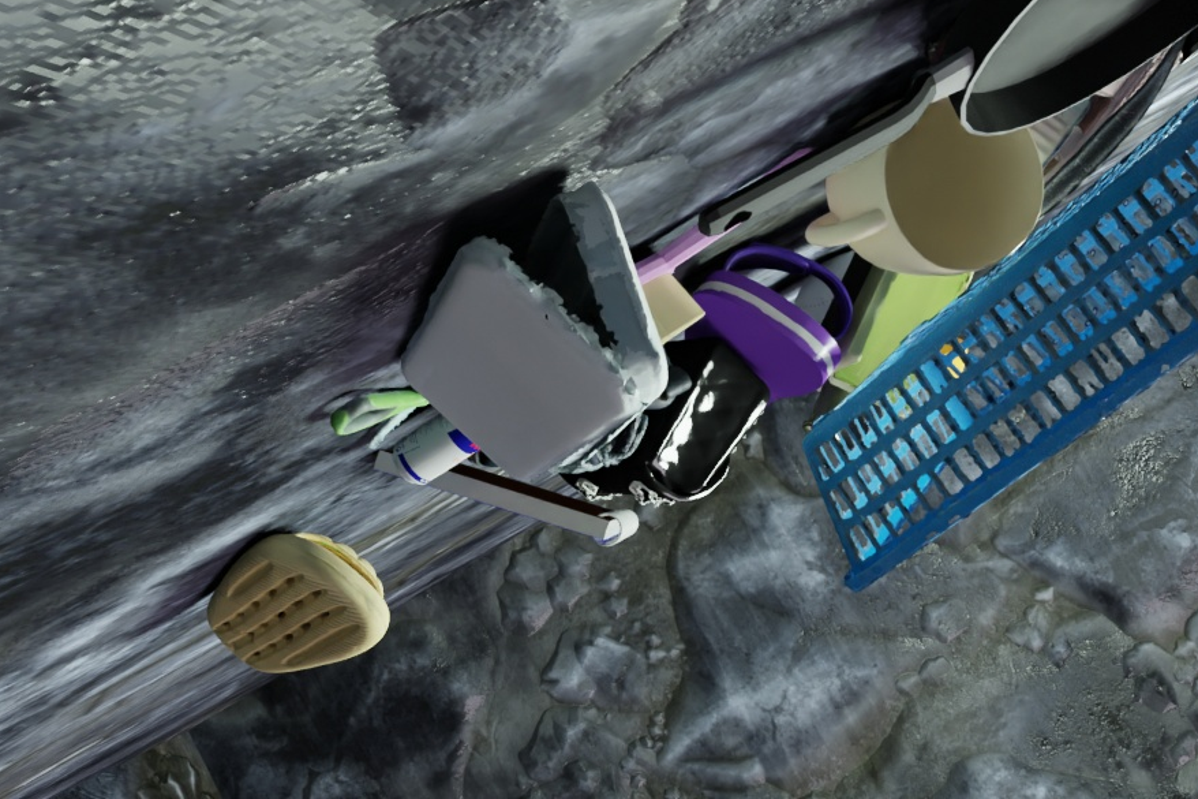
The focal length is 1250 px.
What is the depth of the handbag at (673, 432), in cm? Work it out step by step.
Opposite edges: (722, 339), (592, 500)
True size across the line of sight ~ 15.4 cm
Size in the image = sqrt((722 - 592)**2 + (500 - 339)**2) = 207 px
Depth = focal length * true size / size in the image = 1250 * 15.4 / 207 = 93.0 cm
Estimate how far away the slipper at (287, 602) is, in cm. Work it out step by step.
Opposite edges: (206, 609), (389, 609)
True size across the line of sight ~ 14.3 cm
Size in the image = 389 - 206 = 183 px
Depth = focal length * true size / size in the image = 1250 * 14.3 / 183 = 97.7 cm
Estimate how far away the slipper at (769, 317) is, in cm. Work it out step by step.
Opposite edges: (726, 256), (836, 368)
True size across the line of sight ~ 11.6 cm
Size in the image = sqrt((836 - 726)**2 + (368 - 256)**2) = 157 px
Depth = focal length * true size / size in the image = 1250 * 11.6 / 157 = 92.4 cm
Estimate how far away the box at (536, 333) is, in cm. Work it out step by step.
Opposite edges: (407, 383), (634, 263)
True size across the line of sight ~ 11.6 cm
Size in the image = sqrt((634 - 407)**2 + (383 - 263)**2) = 257 px
Depth = focal length * true size / size in the image = 1250 * 11.6 / 257 = 56.4 cm
